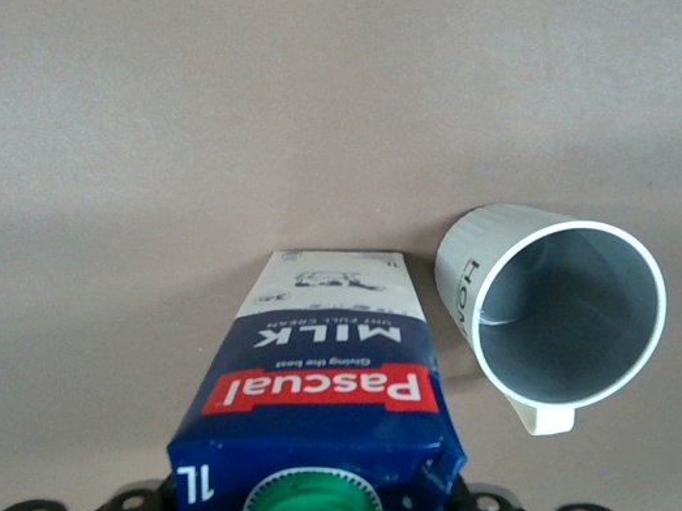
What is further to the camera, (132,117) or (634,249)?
(132,117)

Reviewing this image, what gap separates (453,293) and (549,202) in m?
0.095

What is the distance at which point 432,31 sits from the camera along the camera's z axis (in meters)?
0.274

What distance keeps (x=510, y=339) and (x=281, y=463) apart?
0.214 meters

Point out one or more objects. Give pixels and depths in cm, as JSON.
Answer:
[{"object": "milk", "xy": [324, 393], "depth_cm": 12.5}]

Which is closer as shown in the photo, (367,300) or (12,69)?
(367,300)

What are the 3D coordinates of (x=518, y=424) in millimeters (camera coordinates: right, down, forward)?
(116, 111, 322)

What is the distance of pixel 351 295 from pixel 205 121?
0.141m

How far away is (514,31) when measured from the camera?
274 mm

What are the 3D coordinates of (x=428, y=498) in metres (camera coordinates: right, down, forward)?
(0.019, 0.053, 0.107)

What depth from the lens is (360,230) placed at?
0.295 meters

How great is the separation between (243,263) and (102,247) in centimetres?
8.1

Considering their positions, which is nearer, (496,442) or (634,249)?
(634,249)

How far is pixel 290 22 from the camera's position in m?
0.272

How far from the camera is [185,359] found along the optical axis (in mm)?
310

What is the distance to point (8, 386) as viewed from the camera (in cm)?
31.2

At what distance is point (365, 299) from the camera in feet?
0.661

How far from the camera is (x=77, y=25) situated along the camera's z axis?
272 millimetres
